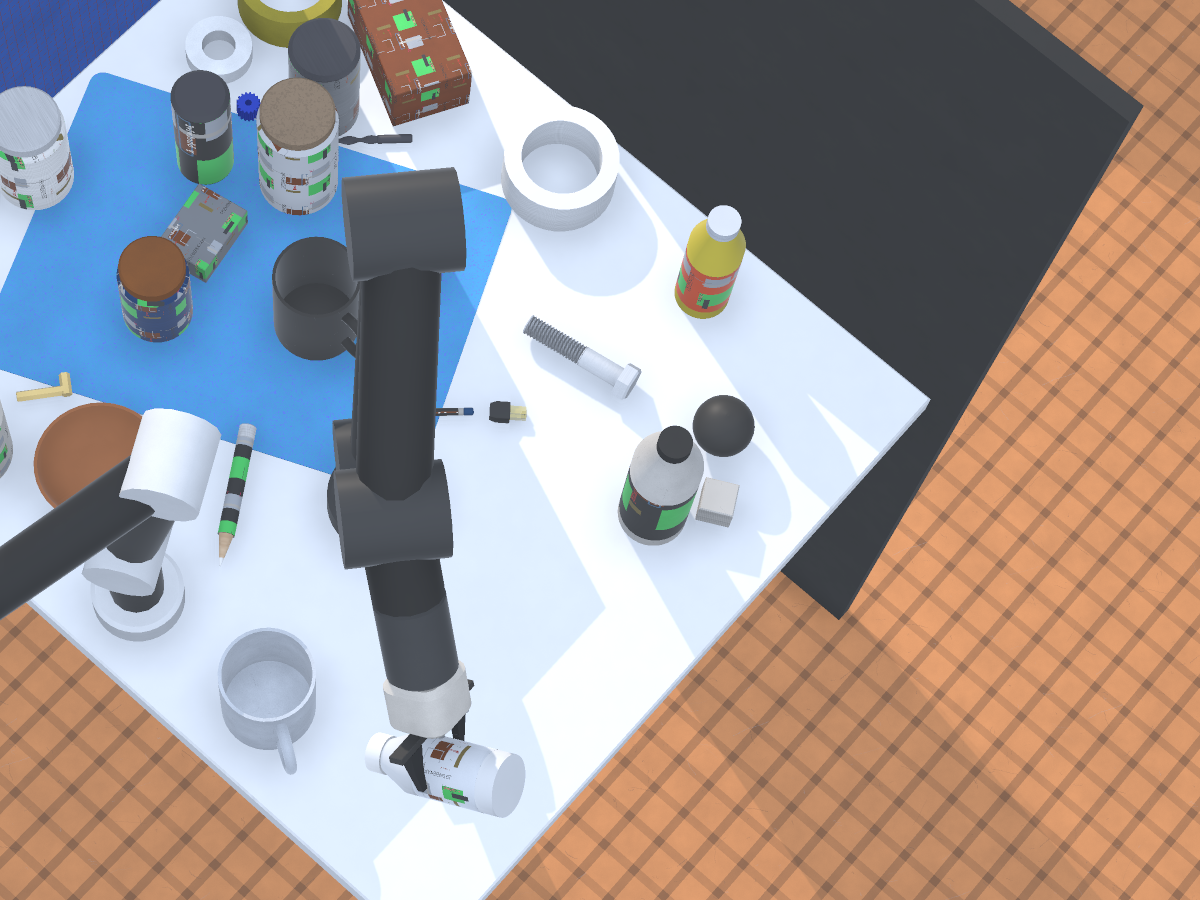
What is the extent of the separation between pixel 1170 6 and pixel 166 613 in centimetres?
201.2

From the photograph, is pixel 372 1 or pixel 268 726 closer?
pixel 268 726

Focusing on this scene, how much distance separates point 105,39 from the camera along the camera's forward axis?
124.46 inches

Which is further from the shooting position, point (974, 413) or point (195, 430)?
point (974, 413)

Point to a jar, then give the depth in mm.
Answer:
[154,289], 2470 mm

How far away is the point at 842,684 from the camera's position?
3.499 m

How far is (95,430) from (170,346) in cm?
10.8

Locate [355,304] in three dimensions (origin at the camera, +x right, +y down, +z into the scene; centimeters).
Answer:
(-21.9, -13.0, 250.7)

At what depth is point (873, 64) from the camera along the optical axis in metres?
2.475

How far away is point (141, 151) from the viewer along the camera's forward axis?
8.636 feet

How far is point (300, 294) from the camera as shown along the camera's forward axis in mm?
2592

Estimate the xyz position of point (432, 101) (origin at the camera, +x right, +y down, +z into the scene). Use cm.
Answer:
(-15.8, -32.9, 264.9)

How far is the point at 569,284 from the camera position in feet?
8.615

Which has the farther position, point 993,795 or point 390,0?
point 993,795

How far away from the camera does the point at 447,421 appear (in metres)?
2.566

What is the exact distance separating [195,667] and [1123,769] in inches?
57.37

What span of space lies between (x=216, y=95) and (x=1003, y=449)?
4.764 feet

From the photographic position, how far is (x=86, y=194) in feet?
8.568
